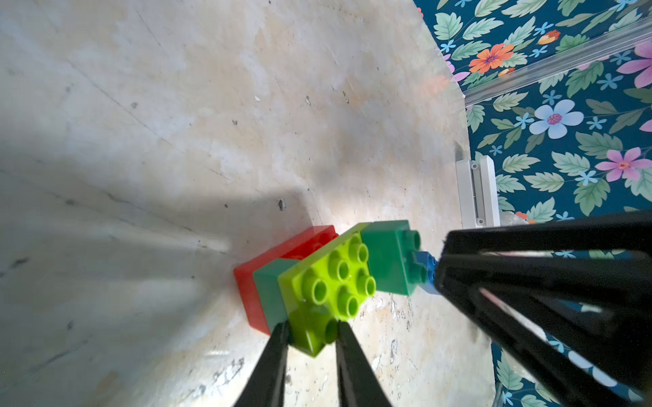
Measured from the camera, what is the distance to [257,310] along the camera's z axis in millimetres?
108

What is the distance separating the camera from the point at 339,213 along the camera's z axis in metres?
0.179

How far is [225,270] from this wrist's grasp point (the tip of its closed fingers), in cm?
5.2

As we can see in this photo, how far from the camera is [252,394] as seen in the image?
0.197 ft

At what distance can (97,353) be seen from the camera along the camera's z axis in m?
0.079

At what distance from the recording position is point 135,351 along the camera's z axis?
0.086m

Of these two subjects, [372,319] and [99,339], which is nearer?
[99,339]

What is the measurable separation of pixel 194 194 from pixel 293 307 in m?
0.067

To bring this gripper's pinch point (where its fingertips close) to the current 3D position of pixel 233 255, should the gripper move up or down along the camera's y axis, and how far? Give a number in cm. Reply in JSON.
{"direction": "up", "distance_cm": 2.6}

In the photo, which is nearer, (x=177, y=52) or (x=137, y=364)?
(x=137, y=364)

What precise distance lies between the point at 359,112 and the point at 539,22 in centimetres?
57.1

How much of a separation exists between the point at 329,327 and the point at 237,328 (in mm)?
55

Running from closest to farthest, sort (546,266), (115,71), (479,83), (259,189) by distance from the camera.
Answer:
1. (546,266)
2. (115,71)
3. (259,189)
4. (479,83)

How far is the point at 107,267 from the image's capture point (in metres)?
0.083

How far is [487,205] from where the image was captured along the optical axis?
460 mm

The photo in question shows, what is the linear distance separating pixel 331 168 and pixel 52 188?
146 mm

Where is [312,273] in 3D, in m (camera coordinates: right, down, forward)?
(-0.001, 0.025, 0.087)

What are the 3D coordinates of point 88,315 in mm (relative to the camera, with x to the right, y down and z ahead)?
(-79, 36, 79)

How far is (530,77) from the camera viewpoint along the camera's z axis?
1.953 ft

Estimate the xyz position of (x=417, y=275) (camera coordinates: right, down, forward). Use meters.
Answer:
(0.048, 0.031, 0.106)

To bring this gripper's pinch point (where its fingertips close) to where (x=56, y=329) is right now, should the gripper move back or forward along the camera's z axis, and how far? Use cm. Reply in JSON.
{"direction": "back", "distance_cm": 2.2}

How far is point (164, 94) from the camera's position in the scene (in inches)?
4.01

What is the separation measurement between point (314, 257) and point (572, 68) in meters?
0.844

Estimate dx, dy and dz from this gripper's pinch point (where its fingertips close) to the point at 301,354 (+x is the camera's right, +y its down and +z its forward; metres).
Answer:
(-0.008, 0.036, 0.046)

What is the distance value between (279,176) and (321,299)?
0.262 feet

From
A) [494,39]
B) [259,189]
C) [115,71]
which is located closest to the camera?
[115,71]

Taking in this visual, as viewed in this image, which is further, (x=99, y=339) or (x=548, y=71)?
(x=548, y=71)
